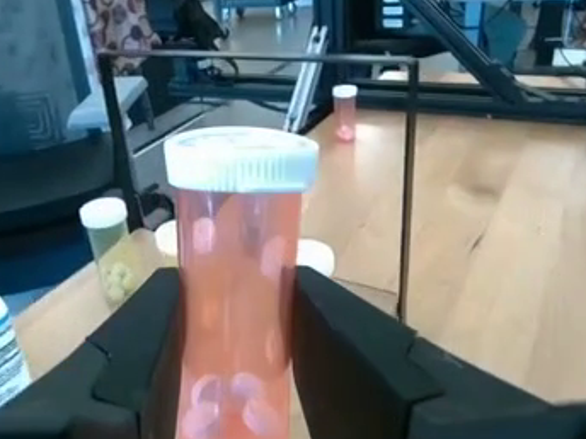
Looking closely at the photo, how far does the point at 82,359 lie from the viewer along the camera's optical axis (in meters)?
0.066

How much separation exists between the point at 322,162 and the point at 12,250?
712 mm

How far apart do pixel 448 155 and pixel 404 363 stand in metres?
0.568

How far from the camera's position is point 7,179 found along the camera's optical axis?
3.653ft

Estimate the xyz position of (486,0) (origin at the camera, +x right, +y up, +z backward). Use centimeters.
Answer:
(58.9, 68.1, -182.0)

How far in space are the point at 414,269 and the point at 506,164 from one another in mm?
211

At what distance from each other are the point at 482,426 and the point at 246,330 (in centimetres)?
5.1

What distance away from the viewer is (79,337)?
30.4cm

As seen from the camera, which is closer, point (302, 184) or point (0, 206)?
point (302, 184)

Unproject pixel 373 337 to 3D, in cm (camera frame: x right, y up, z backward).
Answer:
(1.0, -1.6, -7.9)

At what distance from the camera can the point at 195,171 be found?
0.299 ft

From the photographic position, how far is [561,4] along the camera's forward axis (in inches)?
67.11

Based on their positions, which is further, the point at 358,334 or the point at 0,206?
the point at 0,206

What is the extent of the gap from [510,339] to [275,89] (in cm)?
54.4

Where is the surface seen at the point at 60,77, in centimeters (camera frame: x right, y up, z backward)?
(-54.8, 33.8, -122.7)

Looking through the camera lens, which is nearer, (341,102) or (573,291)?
(573,291)

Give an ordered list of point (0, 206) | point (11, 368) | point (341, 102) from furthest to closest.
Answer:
point (0, 206)
point (341, 102)
point (11, 368)

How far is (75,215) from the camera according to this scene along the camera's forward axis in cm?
103.8

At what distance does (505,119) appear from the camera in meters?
0.694

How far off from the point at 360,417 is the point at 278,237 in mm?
32

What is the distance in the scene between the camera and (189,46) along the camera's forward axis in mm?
857

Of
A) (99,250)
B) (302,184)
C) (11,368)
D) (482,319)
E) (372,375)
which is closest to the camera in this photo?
(372,375)

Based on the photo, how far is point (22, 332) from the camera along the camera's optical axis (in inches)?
12.18
